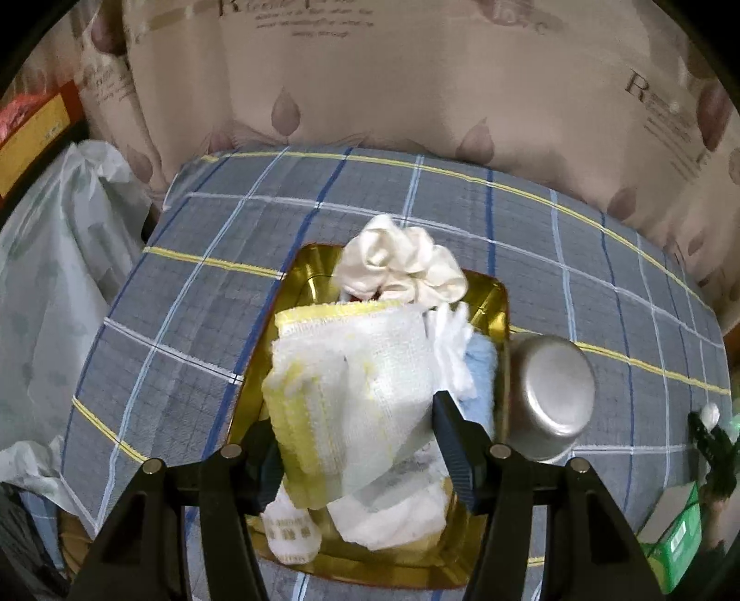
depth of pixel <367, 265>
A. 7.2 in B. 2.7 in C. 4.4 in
A
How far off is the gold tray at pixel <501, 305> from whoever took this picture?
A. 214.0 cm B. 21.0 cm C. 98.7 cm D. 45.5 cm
B
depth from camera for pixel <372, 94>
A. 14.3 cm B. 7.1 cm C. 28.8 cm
C
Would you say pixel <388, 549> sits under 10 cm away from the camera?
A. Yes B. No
B
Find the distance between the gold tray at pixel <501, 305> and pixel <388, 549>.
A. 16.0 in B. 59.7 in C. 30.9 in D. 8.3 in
D
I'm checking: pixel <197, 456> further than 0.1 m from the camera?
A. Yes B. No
A
